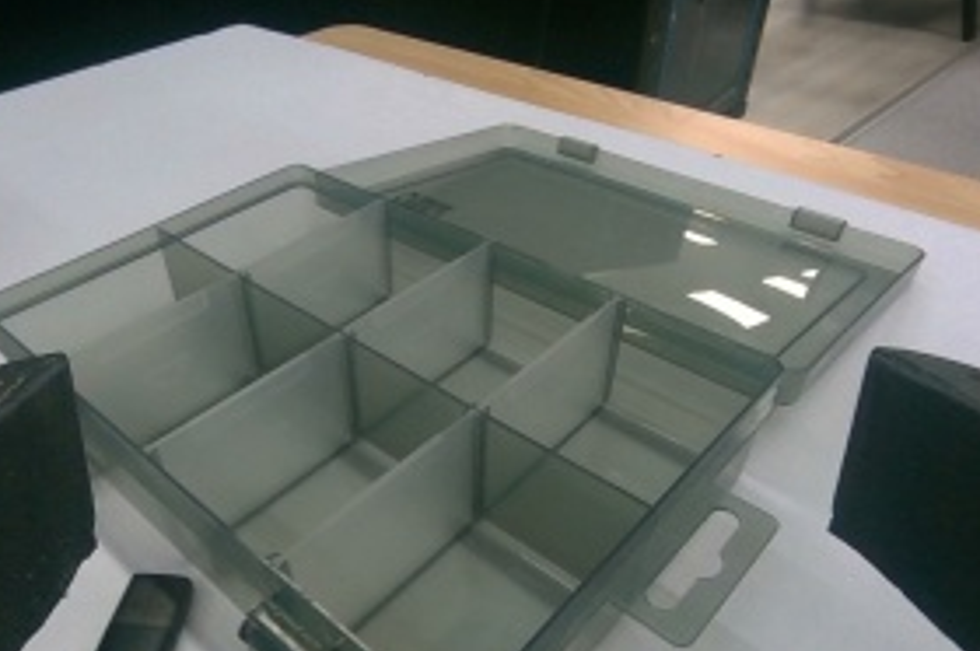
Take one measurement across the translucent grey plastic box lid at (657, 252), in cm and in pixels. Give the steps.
Actual size ~ 20.9 cm
Edge pixels: (397, 155), (855, 327)
Size in the image = sqrt((855 - 397)**2 + (327 - 155)**2) = 489 px
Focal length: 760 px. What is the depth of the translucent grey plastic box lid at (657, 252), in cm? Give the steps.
Depth = focal length * actual size / size in the image = 760 * 20.9 / 489 = 32.5 cm
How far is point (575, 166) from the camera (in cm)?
36.8
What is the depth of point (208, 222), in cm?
27.2
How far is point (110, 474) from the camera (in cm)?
21.0
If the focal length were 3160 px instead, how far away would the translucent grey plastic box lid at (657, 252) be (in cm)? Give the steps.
Depth = focal length * actual size / size in the image = 3160 * 20.9 / 489 = 135.1 cm
